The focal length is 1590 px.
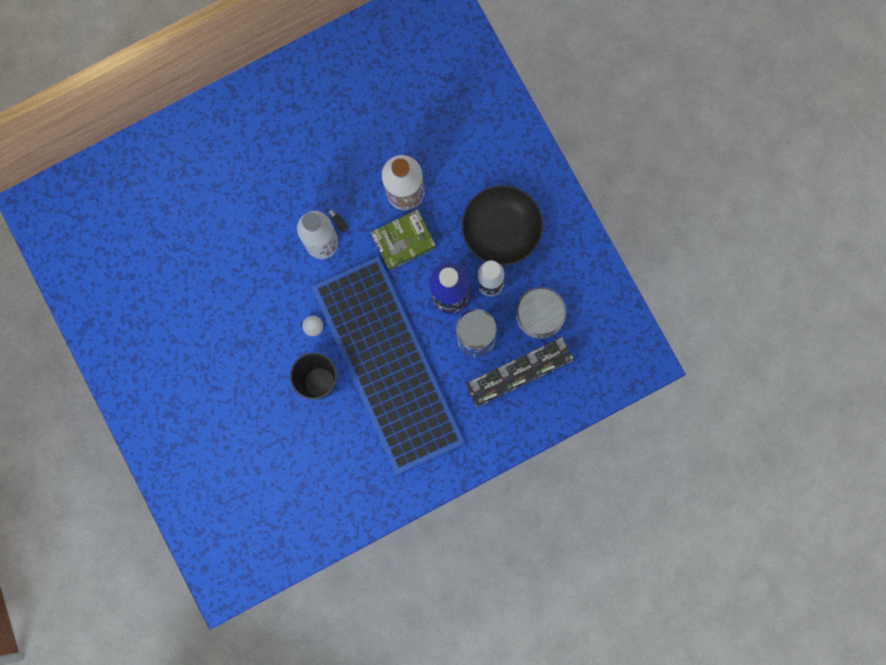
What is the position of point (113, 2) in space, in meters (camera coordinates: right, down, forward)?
(-0.740, -0.742, 3.583)

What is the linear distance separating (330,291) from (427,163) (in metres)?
0.284

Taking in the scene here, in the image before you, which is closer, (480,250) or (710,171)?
(480,250)

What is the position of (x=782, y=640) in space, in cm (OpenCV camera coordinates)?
(71.2, 64.6, 334.6)

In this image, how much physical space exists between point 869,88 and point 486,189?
118.5 centimetres

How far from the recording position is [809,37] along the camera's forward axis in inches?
138.88

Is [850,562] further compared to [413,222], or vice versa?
[850,562]

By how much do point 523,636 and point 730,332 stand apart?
0.787m

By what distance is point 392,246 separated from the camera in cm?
274.5

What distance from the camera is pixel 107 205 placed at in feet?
9.178

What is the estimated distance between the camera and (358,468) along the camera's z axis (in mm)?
2720

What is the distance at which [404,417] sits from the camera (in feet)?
8.903

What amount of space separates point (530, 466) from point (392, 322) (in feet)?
2.577

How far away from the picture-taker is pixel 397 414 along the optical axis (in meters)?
2.718

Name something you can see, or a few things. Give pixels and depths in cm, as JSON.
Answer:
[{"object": "keyboard", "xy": [388, 365], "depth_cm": 273.0}]

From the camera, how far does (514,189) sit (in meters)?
2.751

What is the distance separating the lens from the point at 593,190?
3.492 meters
